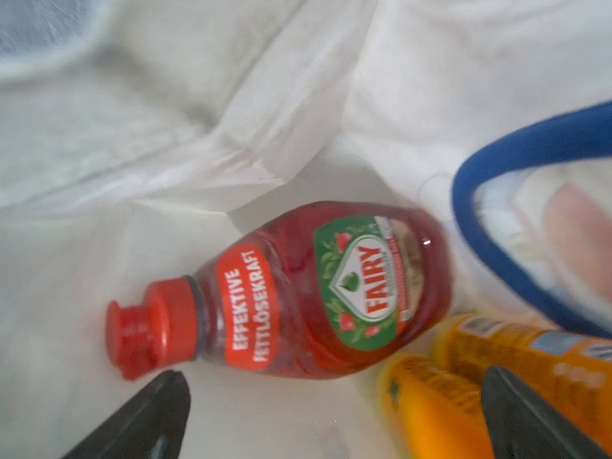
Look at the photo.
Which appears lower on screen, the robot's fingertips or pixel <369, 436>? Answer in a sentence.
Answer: Pixel <369, 436> is lower in the image.
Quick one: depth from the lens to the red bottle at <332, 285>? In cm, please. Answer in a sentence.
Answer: In this image, the depth of the red bottle at <332, 285> is roughly 15.8 centimeters.
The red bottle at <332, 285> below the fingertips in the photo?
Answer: No.
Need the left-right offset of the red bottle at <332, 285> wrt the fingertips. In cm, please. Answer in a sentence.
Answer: Centering the tool tip on the red bottle at <332, 285> calls for a sideways translation of 0.2 centimeters to the left.
